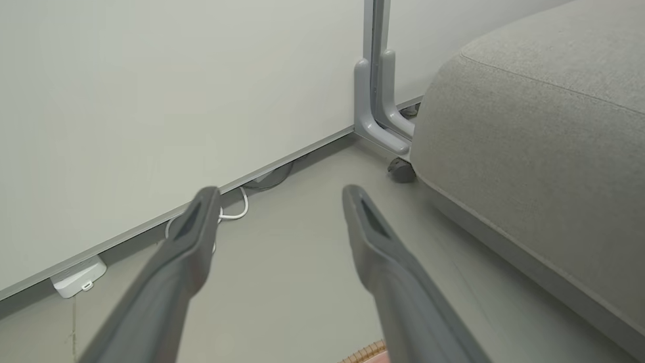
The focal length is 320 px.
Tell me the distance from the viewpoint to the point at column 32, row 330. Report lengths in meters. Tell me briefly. From the viewpoint of this photo, the point at column 32, row 330 is 0.532 m away.
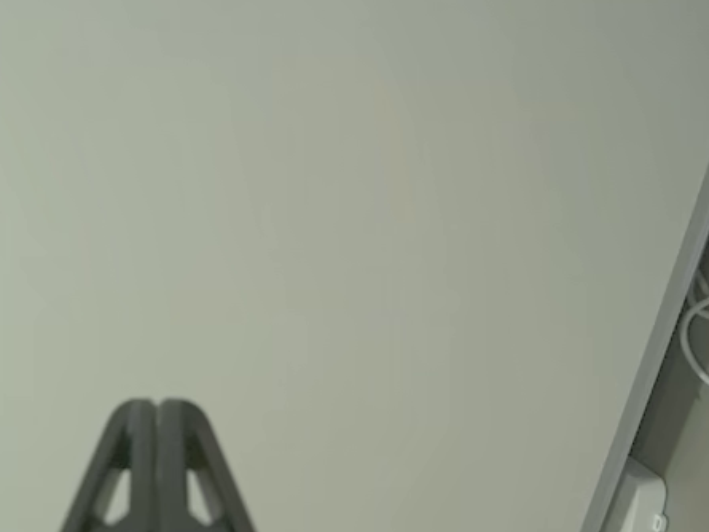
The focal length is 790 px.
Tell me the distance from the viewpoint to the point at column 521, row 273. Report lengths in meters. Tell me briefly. From the viewpoint of this photo, the point at column 521, row 273 is 0.780 m away.
